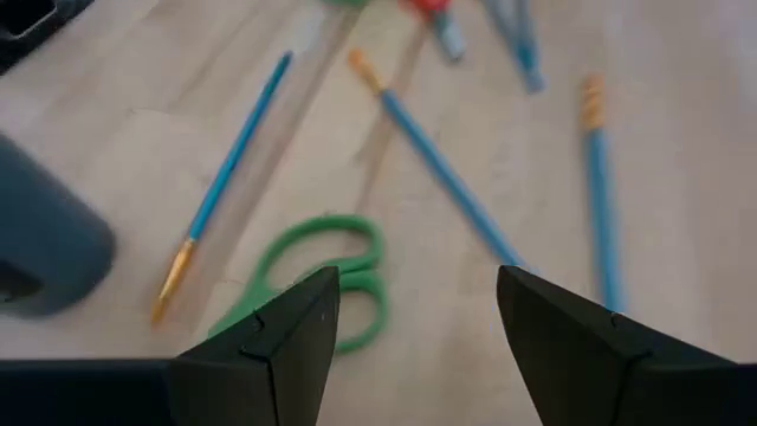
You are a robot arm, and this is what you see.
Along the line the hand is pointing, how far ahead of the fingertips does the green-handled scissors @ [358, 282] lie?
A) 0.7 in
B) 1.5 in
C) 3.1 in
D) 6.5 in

B

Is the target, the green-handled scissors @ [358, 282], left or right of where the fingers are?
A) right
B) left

B

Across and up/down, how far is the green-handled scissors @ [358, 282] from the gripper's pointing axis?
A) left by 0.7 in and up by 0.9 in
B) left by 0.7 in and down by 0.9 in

B

